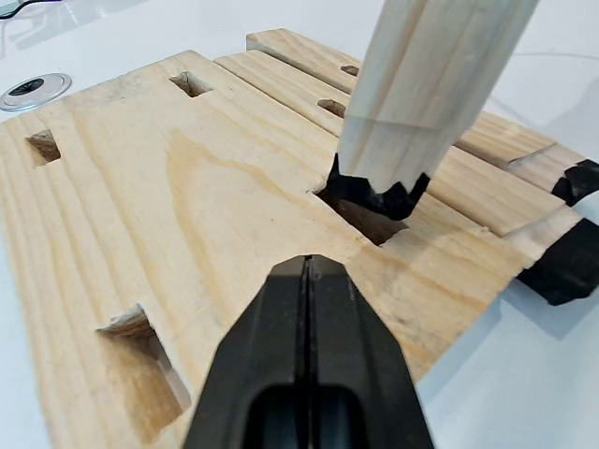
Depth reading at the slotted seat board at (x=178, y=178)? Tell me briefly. Looks like 12.4 centimetres.
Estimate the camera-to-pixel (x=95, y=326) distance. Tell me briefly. Maybe 8.9 centimetres.
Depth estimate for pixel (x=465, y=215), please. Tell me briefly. Depth: 11.3 centimetres.
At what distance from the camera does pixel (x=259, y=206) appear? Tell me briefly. Depth: 11.4 centimetres.
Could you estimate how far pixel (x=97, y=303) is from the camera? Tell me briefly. 9.4 centimetres, roughly.
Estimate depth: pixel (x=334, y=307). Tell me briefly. Depth: 6.8 centimetres.
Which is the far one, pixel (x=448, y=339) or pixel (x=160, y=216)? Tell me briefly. Pixel (x=160, y=216) sits farther back.
